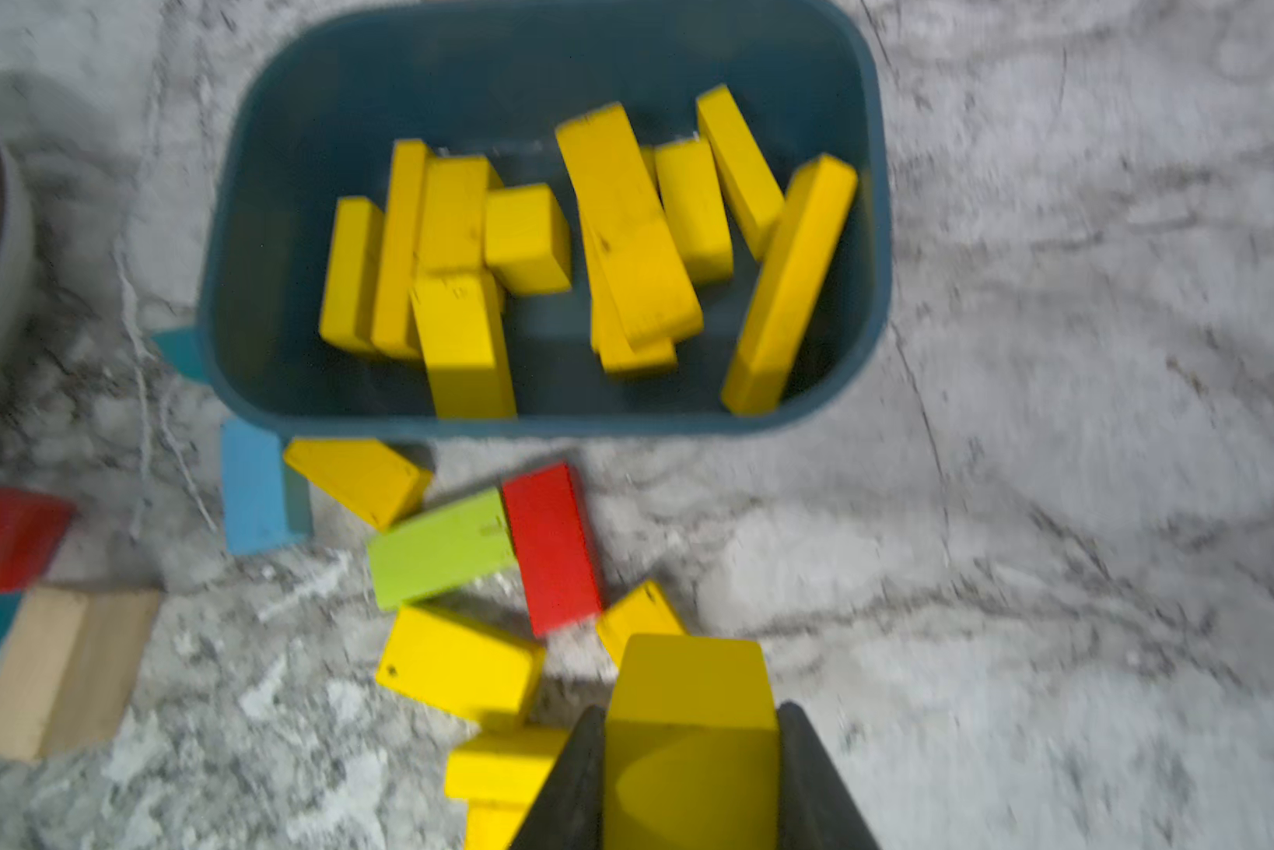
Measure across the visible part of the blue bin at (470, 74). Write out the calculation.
True size: about 24.5 cm
Edges: (212, 220), (889, 206)
Apparent size = sqrt((889 - 212)^2 + (220 - 206)^2) = 677 px
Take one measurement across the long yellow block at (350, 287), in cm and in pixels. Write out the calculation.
True size: about 6.4 cm
Edges: (346, 350), (356, 197)
Apparent size = sqrt((356 - 346)^2 + (350 - 197)^2) = 153 px
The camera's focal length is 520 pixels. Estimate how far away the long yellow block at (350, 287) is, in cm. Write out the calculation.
Depth = focal length * true size / apparent size = 520 * 6.4 / 153 = 21.8 cm
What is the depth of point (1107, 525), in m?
0.21
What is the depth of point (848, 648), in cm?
21.1
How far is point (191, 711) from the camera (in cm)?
22.8
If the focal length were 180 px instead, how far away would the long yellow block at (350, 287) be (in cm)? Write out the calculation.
Depth = focal length * true size / apparent size = 180 * 6.4 / 153 = 7.5 cm
